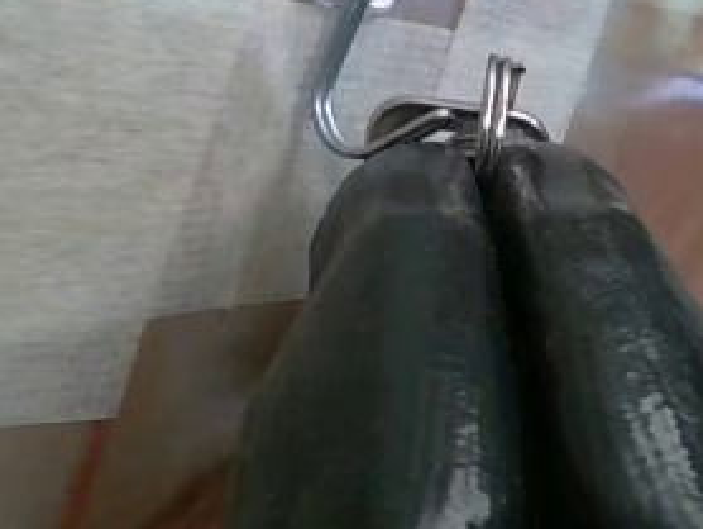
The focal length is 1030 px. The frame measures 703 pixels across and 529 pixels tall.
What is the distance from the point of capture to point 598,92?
15.3 cm

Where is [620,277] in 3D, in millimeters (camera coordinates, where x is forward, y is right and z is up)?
(68, 18, -1)

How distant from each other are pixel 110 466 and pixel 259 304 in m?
0.022

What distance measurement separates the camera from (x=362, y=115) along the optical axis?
0.359ft

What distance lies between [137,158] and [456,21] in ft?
0.148

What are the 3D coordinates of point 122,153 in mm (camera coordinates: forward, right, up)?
(88, -20, 10)

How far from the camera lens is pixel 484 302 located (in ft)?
0.234

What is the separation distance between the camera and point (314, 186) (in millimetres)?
108

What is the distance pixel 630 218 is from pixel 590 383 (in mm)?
22

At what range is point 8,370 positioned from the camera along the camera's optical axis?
0.090m

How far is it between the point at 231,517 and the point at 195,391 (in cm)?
4.1

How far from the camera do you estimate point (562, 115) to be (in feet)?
0.483

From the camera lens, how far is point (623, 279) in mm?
68

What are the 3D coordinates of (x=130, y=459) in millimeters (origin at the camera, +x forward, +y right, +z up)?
(108, -23, -19)

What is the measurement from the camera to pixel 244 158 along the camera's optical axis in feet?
0.321

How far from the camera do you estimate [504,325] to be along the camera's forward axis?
0.238 feet

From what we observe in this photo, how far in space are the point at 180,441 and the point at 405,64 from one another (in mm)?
47
